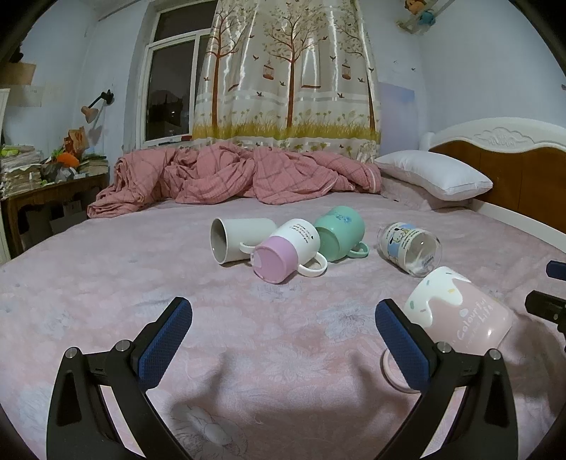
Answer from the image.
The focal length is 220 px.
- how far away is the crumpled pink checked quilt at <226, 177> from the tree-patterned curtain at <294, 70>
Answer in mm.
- 899 mm.
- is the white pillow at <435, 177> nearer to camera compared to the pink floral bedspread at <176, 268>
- No.
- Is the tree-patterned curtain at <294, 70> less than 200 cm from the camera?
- Yes.
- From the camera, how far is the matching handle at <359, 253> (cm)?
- 39.9 cm.
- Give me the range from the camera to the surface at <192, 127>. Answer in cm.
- 117.8 cm.
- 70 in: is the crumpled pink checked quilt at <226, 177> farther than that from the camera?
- No.
